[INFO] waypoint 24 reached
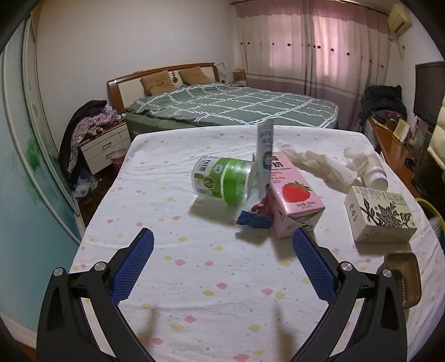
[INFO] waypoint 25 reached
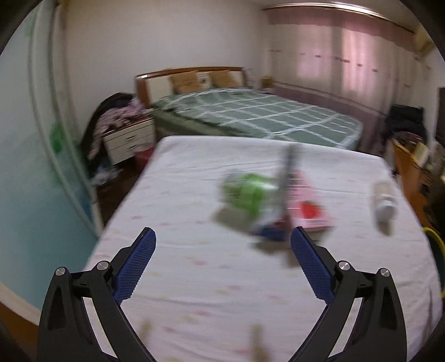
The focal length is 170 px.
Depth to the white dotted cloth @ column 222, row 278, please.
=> approximately 6.5 in
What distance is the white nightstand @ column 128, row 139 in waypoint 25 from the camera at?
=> approximately 64.3 in
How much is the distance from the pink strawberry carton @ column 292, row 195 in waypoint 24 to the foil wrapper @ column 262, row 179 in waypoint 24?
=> approximately 1.5 in
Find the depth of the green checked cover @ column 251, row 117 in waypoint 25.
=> approximately 51.6 in
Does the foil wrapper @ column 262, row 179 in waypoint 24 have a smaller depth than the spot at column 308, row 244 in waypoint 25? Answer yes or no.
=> no
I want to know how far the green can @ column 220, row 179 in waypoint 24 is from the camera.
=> approximately 7.7 in
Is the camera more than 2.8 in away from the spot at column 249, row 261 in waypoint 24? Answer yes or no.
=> yes
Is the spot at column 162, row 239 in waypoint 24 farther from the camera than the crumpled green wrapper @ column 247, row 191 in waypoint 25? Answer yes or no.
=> no
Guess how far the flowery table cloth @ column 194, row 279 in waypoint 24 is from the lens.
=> approximately 5.7 in
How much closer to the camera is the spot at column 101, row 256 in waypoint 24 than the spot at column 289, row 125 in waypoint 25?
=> 38.4 in
